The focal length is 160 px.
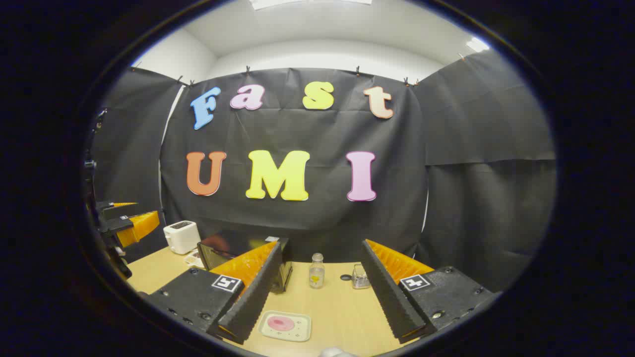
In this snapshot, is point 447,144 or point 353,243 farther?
point 353,243

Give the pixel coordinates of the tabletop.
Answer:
(337, 307)

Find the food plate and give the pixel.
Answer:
(285, 326)

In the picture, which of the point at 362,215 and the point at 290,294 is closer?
the point at 290,294

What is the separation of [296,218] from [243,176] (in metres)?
0.387

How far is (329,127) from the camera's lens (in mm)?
826

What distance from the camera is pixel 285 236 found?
0.810 m

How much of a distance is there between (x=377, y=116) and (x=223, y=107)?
95.8 cm

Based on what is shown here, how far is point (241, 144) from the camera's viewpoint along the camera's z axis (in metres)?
0.812

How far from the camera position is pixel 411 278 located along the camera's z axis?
0.065 metres

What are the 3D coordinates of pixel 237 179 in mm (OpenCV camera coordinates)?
(-444, -18, 790)

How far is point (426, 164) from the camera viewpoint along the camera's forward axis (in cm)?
77.7

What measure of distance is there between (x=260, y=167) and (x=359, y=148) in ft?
1.807

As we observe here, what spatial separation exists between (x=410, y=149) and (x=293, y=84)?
85.9 centimetres

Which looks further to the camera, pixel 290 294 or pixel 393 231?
pixel 393 231

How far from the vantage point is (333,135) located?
0.822 meters

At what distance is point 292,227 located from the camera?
0.811 meters

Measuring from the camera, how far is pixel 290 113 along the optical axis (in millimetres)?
824

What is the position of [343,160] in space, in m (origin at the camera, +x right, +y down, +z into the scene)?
(0.130, -0.130, 0.819)
